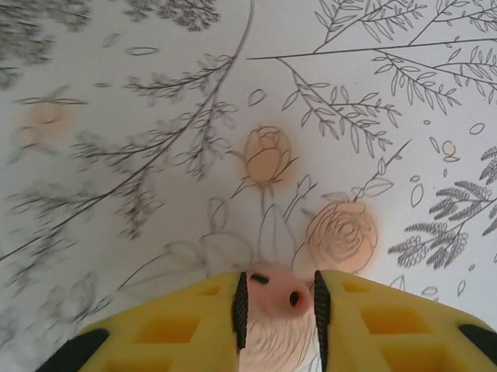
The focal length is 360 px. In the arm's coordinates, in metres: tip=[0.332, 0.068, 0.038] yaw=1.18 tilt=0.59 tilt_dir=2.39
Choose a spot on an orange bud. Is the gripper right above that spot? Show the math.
Orange bud: at (277, 290)
Where the gripper would land: (264, 268)
Error right in the image ≈ 0.004 m
Error up in the image ≈ -0.007 m
Image right, in the arm's axes = (cos(yaw), sin(yaw)) = (cos(1.18), sin(1.18)) = (0.381, 0.925)
Image up, in the arm's axes = (-sin(yaw), cos(yaw)) = (-0.925, 0.381)
Move = error right · image right + error up · image up = 0.004 · (0.381, 0.925) + (-0.007) · (-0.925, 0.381) = (0.008, 0.001) m
Goal = tip + move = (0.332, 0.068) + (0.008, 0.001) = (0.340, 0.069) m
Length of the move = √(0.008² + 0.001²) = 0.008 m
Lined up (within 0.02 m)? 0.008 < 0.02, so yes
